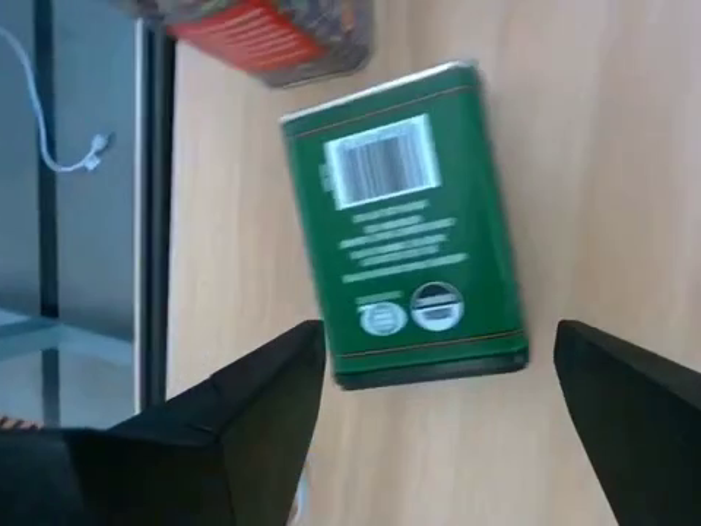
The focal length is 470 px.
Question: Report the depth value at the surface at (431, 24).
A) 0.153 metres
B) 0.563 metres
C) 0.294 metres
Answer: A)

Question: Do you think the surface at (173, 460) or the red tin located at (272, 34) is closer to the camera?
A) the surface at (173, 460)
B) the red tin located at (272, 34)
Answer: A)

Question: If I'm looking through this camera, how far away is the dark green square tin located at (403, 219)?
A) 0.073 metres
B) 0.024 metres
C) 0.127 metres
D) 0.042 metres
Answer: C)

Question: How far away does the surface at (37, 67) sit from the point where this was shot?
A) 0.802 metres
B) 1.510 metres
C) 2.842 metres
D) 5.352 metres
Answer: B)

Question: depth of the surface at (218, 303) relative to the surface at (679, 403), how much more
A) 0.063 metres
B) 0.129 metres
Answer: B)

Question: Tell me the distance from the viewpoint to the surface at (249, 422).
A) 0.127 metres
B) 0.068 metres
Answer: B)

